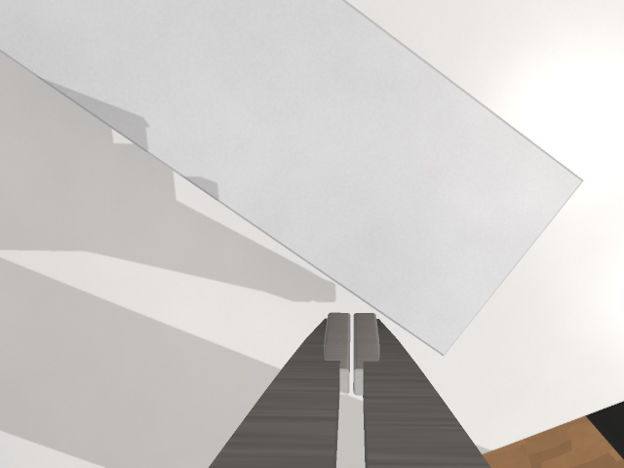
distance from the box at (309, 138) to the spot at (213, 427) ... 118 millimetres
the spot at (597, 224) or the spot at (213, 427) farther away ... the spot at (213, 427)
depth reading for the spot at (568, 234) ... 153 millimetres
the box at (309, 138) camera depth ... 132 millimetres
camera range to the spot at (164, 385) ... 178 millimetres
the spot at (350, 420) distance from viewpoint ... 173 millimetres
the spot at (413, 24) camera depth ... 147 millimetres
